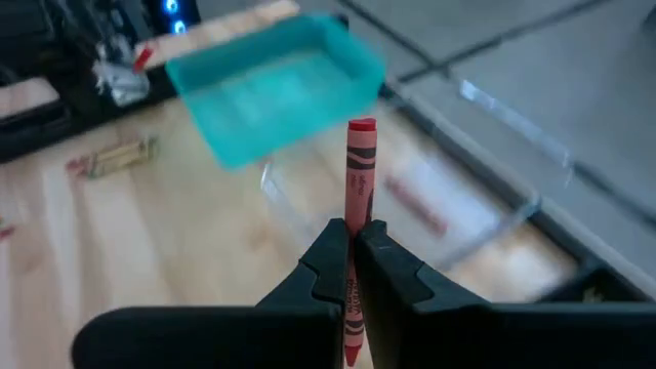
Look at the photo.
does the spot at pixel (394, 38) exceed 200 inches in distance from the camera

No.

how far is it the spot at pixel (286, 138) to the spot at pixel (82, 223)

10.1 inches.

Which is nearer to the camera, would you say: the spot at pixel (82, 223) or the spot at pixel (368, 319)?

The spot at pixel (368, 319).

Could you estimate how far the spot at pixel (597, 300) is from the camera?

11.5 inches.

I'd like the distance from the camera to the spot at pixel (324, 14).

20.5 inches.

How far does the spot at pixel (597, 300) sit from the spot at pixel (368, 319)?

12.3 inches.

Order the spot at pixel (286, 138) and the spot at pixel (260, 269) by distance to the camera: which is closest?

The spot at pixel (260, 269).

